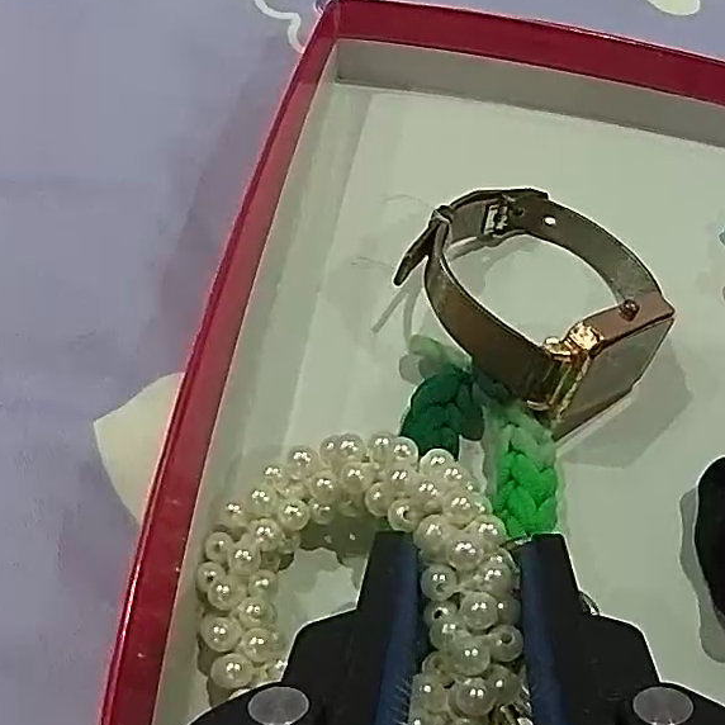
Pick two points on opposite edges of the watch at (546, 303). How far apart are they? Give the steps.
True size ~ 5.8 cm
Edges: (435, 211), (636, 379)
Size in the image = sqrt((636 - 435)**2 + (379 - 211)**2) = 262 px
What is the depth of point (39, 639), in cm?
12.0
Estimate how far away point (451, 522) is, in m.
0.128
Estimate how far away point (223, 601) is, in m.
0.123
